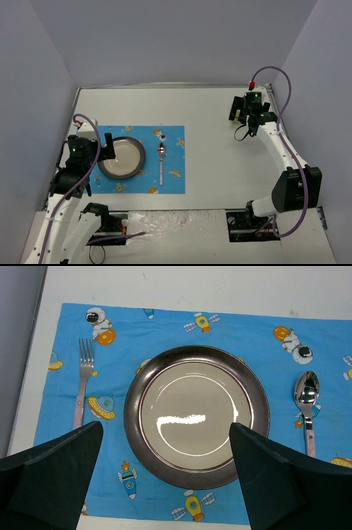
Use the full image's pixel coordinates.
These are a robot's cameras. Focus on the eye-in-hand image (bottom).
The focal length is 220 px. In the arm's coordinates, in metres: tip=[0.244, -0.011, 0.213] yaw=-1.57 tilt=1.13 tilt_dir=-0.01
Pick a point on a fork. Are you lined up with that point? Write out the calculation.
Fork: at (81, 395)
Going straight down, the gripper lands at: (168, 441)
Gap right in the picture ≈ -0.147 m
Gap up in the picture ≈ 0.077 m
Picture right, in the arm's axes = (cos(yaw), sin(yaw)) = (cos(-1.57), sin(-1.57)) = (0.001, -1.000)
Picture up, in the arm's axes = (-sin(yaw), cos(yaw)) = (1.000, 0.001)
Move = gap right * picture right + gap up * picture up = -0.147 * (0.001, -1.000) + 0.077 * (1.000, 0.001) = (0.077, 0.147) m
New position = tip + move = (0.244, -0.011) + (0.077, 0.147) = (0.321, 0.136) m
Distance to move = sqrt(0.077^2 + 0.147^2) = 0.166 m
Lined up (within 0.02 m)? 0.166 >= 0.02, so no
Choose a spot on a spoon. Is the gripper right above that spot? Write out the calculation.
Spoon: at (306, 404)
Going straight down, the gripper lands at: (168, 441)
Gap right in the picture ≈ 0.225 m
Gap up in the picture ≈ 0.060 m
Picture right, in the arm's axes = (cos(yaw), sin(yaw)) = (cos(-1.57), sin(-1.57)) = (0.001, -1.000)
Picture up, in the arm's axes = (-sin(yaw), cos(yaw)) = (1.000, 0.001)
Move = gap right * picture right + gap up * picture up = 0.225 * (0.001, -1.000) + 0.060 * (1.000, 0.001) = (0.060, -0.225) m
New position = tip + move = (0.244, -0.011) + (0.060, -0.225) = (0.304, -0.236) m
Distance to move = sqrt(0.060^2 + (-0.225)^2) = 0.233 m
Lined up (within 0.02 m)? 0.233 >= 0.02, so no
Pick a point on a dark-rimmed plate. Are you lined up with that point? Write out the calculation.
Dark-rimmed plate: at (132, 415)
Going straight down, the gripper lands at: (168, 441)
Gap right in the picture ≈ -0.055 m
Gap up in the picture ≈ 0.039 m
Picture right, in the arm's axes = (cos(yaw), sin(yaw)) = (cos(-1.57), sin(-1.57)) = (0.001, -1.000)
Picture up, in the arm's axes = (-sin(yaw), cos(yaw)) = (1.000, 0.001)
Move = gap right * picture right + gap up * picture up = -0.055 * (0.001, -1.000) + 0.039 * (1.000, 0.001) = (0.039, 0.055) m
New position = tip + move = (0.244, -0.011) + (0.039, 0.055) = (0.283, 0.044) m
Distance to move = sqrt(0.039^2 + 0.055^2) = 0.067 m
Lined up (within 0.02 m)? 0.067 >= 0.02, so no
